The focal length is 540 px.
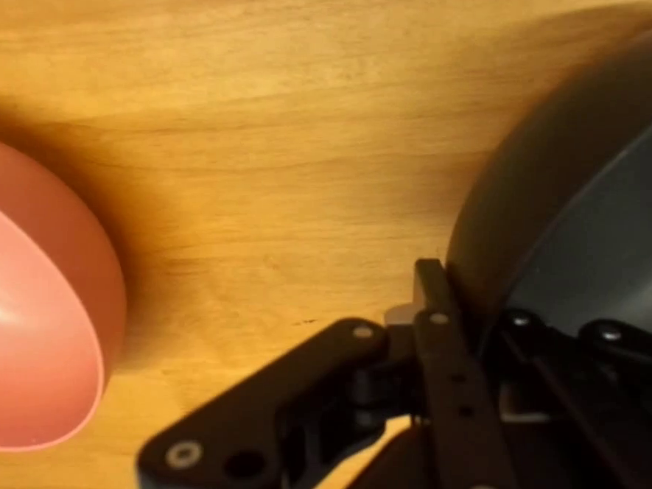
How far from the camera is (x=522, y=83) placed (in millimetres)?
203

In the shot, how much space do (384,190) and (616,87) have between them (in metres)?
0.131

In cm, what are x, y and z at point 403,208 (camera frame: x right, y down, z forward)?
(3.5, -1.6, 24.2)

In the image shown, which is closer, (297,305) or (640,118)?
(640,118)

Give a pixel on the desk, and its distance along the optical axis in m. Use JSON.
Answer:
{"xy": [287, 157], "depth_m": 0.239}

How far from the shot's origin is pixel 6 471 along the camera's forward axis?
426 millimetres

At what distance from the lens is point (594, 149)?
106 millimetres

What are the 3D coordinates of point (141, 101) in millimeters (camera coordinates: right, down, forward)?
(-80, -62, 238)

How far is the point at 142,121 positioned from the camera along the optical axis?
0.243 meters

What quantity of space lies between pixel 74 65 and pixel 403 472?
8.78 inches

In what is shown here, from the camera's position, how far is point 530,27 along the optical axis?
19.3cm

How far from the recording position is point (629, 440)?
79 millimetres

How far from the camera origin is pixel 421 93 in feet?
0.698

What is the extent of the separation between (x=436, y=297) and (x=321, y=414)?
45 mm

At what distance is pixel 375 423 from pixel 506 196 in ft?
0.201

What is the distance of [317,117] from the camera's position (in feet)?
0.743

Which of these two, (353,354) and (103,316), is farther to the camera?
(103,316)

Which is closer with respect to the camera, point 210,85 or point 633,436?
point 633,436
